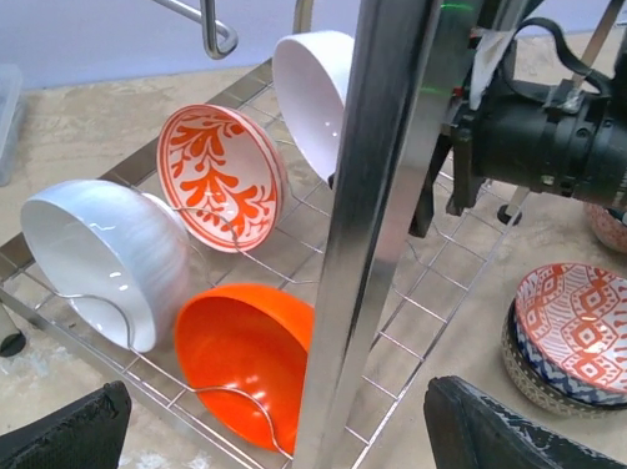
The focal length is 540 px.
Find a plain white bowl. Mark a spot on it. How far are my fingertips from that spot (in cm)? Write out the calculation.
Where the fingertips would meet: at (287, 389), depth: about 14.8 cm
Plain white bowl: at (106, 237), depth: about 30.2 cm
Forward = object depth - fingertip depth = 30.2 - 14.8 = 15.4 cm
Right of the fingertips: about -11.0 cm
Down from the fingertips: about -5.9 cm
Straight-line distance = sqrt(forward^2 + right^2 + down^2) = sqrt(15.4^2 + (-11.0)^2 + (-5.9)^2) = 19.8 cm
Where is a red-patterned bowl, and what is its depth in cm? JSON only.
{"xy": [596, 323], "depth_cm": 42.0}
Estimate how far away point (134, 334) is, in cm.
34.7
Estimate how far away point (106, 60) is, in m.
0.602
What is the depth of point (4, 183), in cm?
49.5
